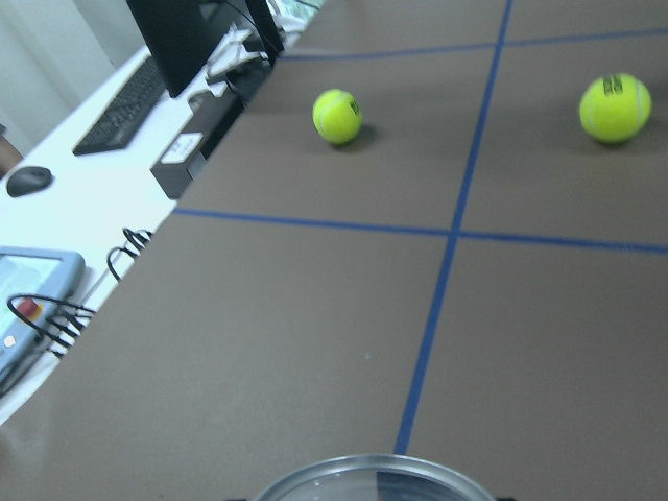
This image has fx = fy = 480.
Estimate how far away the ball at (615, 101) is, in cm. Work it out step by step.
Physical span ≈ 7.2 cm
Edges: (615, 74), (615, 142)
Span in pixels = 142 - 74 = 68 px
Distance from the camera = focal length × physical span / span in pixels = 480 × 7.2 / 68 = 50.8 cm
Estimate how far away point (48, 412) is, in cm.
49.8
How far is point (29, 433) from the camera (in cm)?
48.6
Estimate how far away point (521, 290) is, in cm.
45.4
